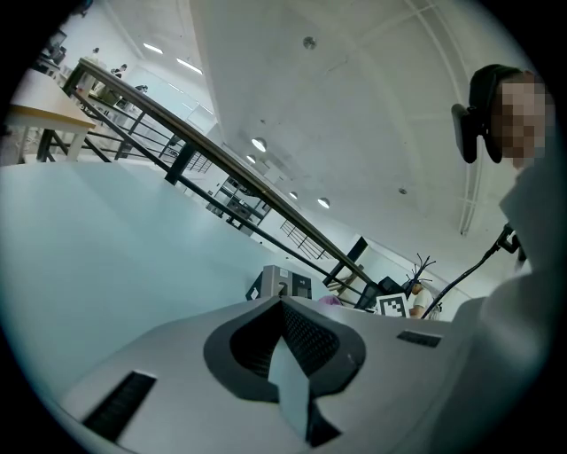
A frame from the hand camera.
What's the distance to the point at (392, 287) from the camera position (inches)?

From the lens, the point at (392, 287) is about 43.6 in away.

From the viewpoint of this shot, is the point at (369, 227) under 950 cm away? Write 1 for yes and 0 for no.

1

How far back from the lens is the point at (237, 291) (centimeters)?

The point at (237, 291) lies at roughly 28.7 cm from the camera.

